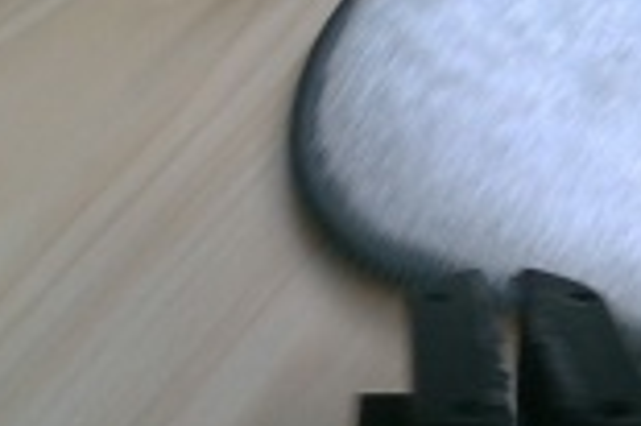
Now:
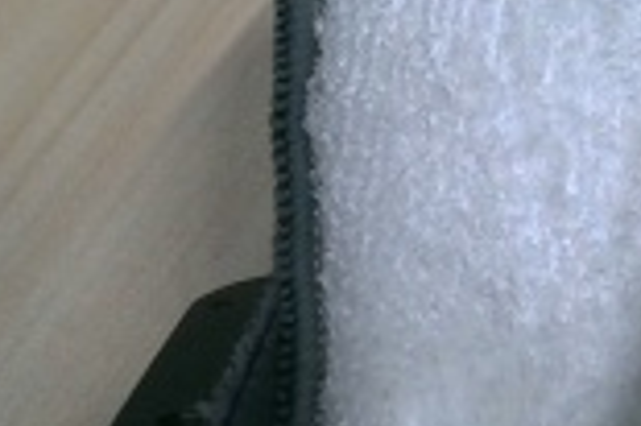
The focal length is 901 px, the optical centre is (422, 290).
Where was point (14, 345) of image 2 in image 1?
out of view
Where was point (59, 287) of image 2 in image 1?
out of view
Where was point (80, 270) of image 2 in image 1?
out of view
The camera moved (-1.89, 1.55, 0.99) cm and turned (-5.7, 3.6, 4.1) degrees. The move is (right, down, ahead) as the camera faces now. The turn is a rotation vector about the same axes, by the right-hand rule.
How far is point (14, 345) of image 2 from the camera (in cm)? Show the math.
Match in image 1: out of view, so can't triangulate
Depth ≈ 12.1 cm
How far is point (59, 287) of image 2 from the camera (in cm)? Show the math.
Match in image 1: out of view, so can't triangulate
Depth ≈ 12.5 cm
